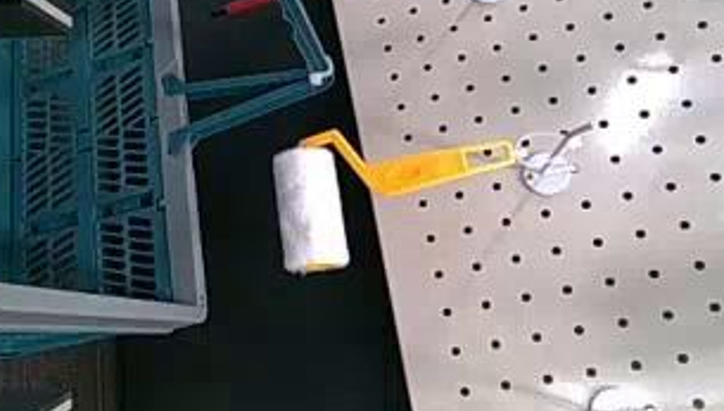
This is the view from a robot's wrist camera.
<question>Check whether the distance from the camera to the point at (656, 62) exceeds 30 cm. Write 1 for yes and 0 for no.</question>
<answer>1</answer>
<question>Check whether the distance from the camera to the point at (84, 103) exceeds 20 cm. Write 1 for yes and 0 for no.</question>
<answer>1</answer>
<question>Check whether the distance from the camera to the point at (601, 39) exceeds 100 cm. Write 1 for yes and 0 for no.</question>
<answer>0</answer>
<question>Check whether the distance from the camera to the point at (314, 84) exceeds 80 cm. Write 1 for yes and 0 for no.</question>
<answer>0</answer>
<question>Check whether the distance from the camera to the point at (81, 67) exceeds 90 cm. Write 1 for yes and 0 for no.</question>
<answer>0</answer>
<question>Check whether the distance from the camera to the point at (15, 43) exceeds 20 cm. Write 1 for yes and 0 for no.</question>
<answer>1</answer>
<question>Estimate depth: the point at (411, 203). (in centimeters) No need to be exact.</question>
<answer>42</answer>
